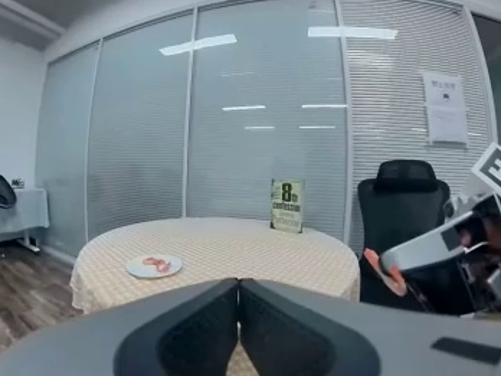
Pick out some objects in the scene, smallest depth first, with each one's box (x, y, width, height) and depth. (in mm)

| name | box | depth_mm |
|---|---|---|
| white plate | [125, 254, 56, 24] | 544 |
| black office chair | [357, 160, 94, 151] | 991 |

